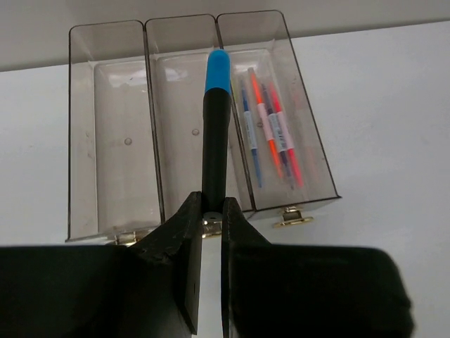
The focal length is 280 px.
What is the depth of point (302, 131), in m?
0.32
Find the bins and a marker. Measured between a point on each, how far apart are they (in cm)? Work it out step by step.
Bins: pixel (116, 141), depth ≈ 31.8 cm
Marker: pixel (215, 134), depth ≈ 15.2 cm
Difference across the image ≈ 12.1 cm
Depth difference = 31.8 − 15.2 = 16.6 cm
Distance = √(difference across the image² + depth difference²) = √(12.1² + 16.6²) = 20.5 cm
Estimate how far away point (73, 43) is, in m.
0.29
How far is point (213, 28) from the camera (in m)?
0.32
